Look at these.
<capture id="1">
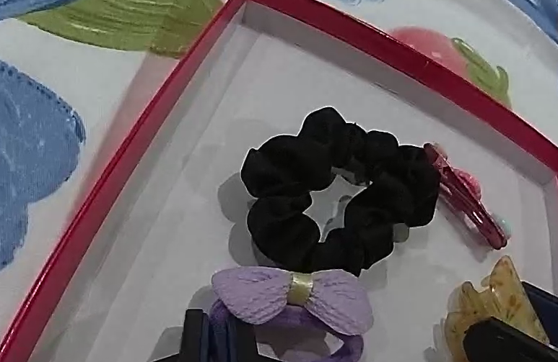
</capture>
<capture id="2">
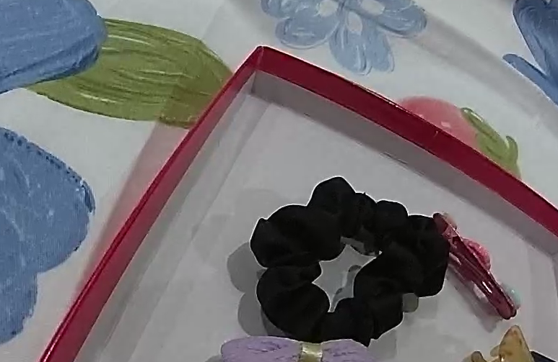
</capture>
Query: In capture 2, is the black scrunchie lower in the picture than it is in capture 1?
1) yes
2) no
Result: 1
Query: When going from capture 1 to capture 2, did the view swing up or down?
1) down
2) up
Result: 2
